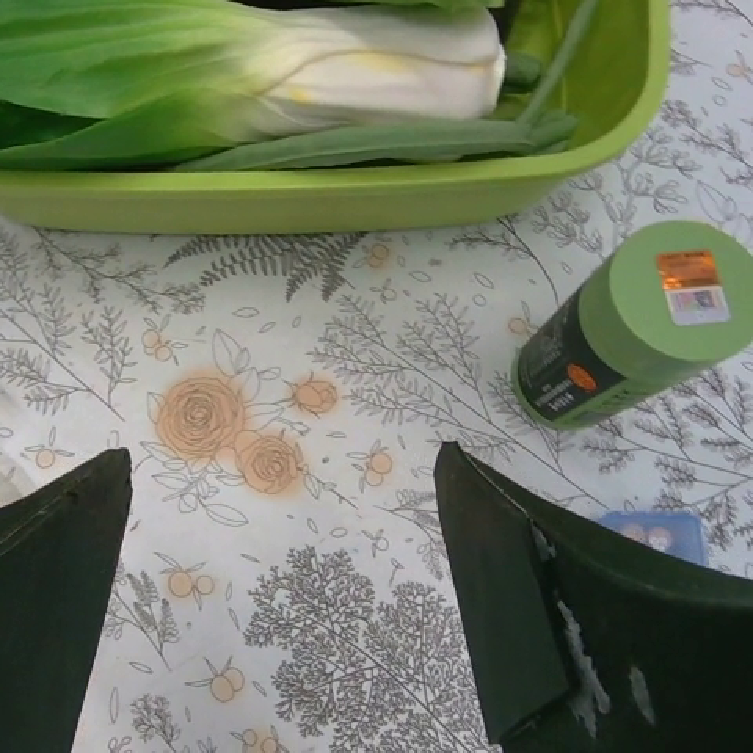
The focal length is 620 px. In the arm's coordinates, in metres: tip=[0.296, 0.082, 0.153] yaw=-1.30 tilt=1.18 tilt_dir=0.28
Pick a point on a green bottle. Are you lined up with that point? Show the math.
Green bottle: at (676, 301)
Spot straight below the gripper: (297, 517)
Gap right in the image ~ 0.122 m
Gap up in the image ~ 0.057 m
Image right, in the arm's axes = (cos(yaw), sin(yaw)) = (cos(-1.30), sin(-1.30)) = (0.267, -0.964)
Image up, in the arm's axes = (-sin(yaw), cos(yaw)) = (0.964, 0.267)
Move = gap right * image right + gap up * image up = 0.122 * (0.267, -0.964) + 0.057 * (0.964, 0.267) = (0.088, -0.102) m
New position = tip + move = (0.296, 0.082) + (0.088, -0.102) = (0.384, -0.020) m
Distance to move = sqrt(0.088**2 + (-0.102)**2) = 0.135 m
Lined up (within 0.02 m)? 0.135 >= 0.02, so no
